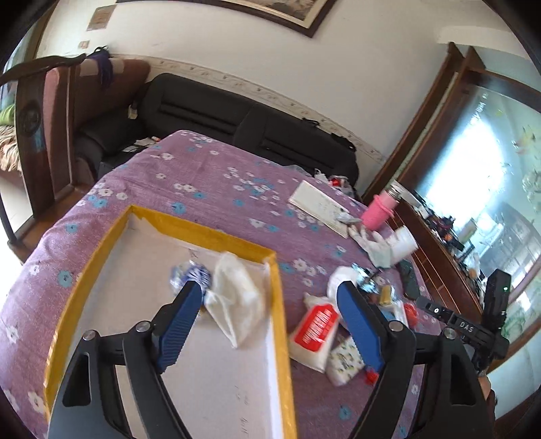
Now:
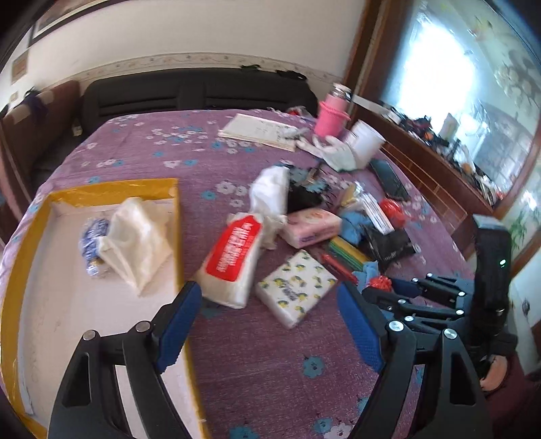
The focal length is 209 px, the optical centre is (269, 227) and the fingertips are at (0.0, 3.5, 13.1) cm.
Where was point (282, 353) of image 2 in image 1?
[328, 402]
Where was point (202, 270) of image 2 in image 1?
[292, 339]
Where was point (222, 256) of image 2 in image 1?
[307, 331]
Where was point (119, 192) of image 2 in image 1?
[216, 241]
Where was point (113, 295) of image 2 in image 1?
[209, 343]
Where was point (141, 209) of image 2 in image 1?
[247, 273]
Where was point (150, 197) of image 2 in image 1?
[245, 256]
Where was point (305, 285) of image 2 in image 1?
[353, 360]
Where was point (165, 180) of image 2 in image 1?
[264, 248]
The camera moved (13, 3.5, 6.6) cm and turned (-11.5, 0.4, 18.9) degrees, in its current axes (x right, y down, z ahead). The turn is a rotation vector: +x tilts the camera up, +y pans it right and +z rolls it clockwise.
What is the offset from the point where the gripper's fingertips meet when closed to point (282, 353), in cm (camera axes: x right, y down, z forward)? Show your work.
Match in image 1: (328, 402)
Lens distortion: too large to triangulate
Depth by eye ≈ 16.8 cm
Right of the camera ≈ 1.2 cm
Down from the camera ≈ 11.8 cm
Offset = (right, down, depth) − fingertips = (1.2, 11.8, 16.8) − (0.0, 3.5, 13.1) = (1.2, 8.3, 3.7) cm
Would the fingertips close on that exact spot? no
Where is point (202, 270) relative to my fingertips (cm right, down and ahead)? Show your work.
Match in image 1: (292, 339)
Lens distortion: too large to triangulate
Depth by eye ≈ 19.5 cm
Right of the camera ≈ -6.6 cm
Down from the camera ≈ 4.3 cm
Offset = (right, down, depth) − fingertips = (-6.6, 4.3, 19.5) − (0.0, 3.5, 13.1) = (-6.6, 0.8, 6.4) cm
Would the fingertips close on that exact spot? no
